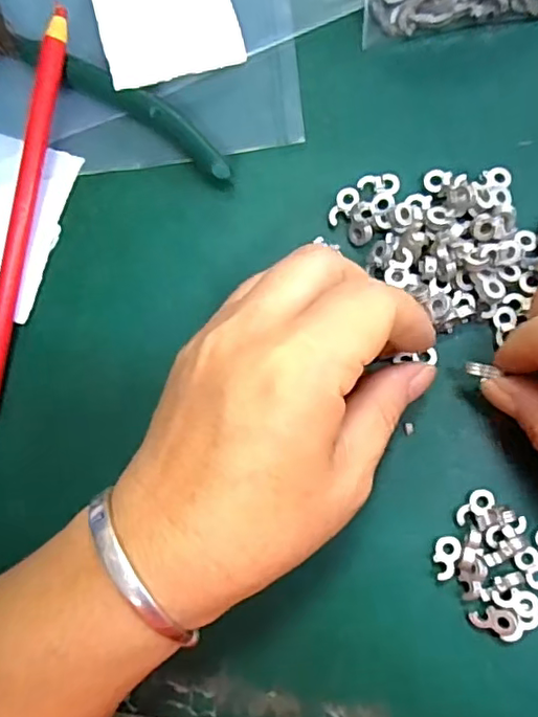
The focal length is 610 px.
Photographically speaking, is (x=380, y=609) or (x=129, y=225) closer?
(x=380, y=609)

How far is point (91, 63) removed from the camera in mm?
253

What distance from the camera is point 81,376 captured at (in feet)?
0.798

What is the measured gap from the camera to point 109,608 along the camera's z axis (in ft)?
0.551

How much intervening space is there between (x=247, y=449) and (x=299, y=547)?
0.035m

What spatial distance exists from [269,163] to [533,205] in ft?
0.330

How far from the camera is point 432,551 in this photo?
222mm

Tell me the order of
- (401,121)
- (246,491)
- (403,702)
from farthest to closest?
(401,121), (403,702), (246,491)

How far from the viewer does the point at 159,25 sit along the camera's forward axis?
0.829ft

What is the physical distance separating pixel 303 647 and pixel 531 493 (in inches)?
3.93

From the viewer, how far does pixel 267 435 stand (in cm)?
16.0

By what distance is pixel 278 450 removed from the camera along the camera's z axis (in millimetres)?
161

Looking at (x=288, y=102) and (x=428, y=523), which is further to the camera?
(x=288, y=102)

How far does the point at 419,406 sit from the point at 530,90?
0.412 feet

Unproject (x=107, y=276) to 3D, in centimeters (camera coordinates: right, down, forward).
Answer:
(-6.6, -3.3, 24.8)

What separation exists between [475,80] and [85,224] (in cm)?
16.2

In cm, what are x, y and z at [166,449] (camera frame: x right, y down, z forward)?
(-3.0, 2.7, 17.8)

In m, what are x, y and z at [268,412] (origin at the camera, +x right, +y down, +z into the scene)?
(0.000, 0.014, 0.160)

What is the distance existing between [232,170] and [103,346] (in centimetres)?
8.7

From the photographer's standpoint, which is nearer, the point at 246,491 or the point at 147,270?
the point at 246,491

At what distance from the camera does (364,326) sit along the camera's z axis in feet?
0.569

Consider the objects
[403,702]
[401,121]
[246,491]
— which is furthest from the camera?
[401,121]

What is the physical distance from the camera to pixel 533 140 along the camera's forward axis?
24.0 centimetres
